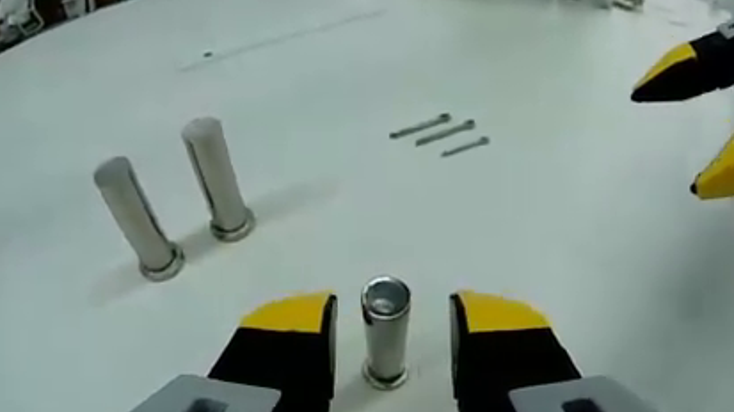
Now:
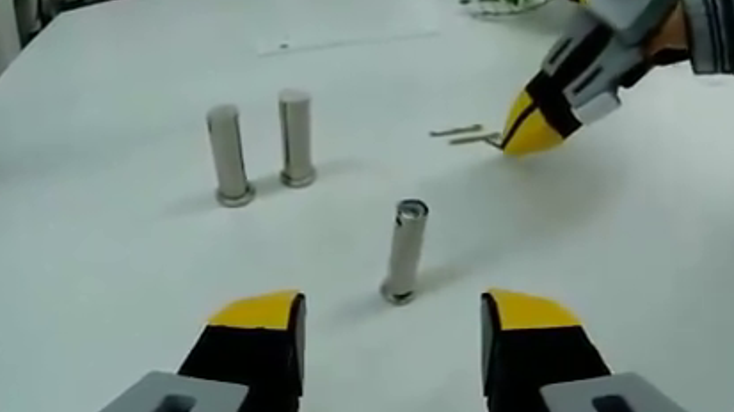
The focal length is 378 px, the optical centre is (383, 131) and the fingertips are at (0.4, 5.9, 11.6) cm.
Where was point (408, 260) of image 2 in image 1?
[391, 349]
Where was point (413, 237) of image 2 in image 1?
[394, 331]
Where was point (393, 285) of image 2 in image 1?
[378, 369]
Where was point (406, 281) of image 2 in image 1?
[392, 365]
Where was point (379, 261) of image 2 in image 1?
[359, 344]
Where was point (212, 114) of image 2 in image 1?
[101, 174]
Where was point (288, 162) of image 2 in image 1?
[215, 211]
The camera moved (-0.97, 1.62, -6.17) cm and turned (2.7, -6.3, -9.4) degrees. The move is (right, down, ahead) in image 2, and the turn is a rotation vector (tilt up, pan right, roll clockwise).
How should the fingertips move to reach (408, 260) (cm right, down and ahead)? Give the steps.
Same point in image 1: (391, 349)
Lens distortion: too large to triangulate
Depth ≈ 17.0 cm
Right of the camera ≈ 1.2 cm
Down from the camera ≈ 6.1 cm
From the fingertips = (right, down, depth) − fingertips = (1.2, 6.1, 17.0) − (0.4, 5.9, 11.6) = (0.8, 0.2, 5.4) cm
Between the fingers? no
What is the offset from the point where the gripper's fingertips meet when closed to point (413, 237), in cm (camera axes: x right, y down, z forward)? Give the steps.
Same point in image 1: (394, 331)
Lens distortion: too large to triangulate
Depth ≈ 16.1 cm
Right of the camera ≈ 1.3 cm
Down from the camera ≈ 4.7 cm
From the fingertips = (right, down, depth) − fingertips = (1.3, 4.7, 16.1) − (0.4, 5.9, 11.6) = (0.9, -1.2, 4.5) cm
Between the fingers? no
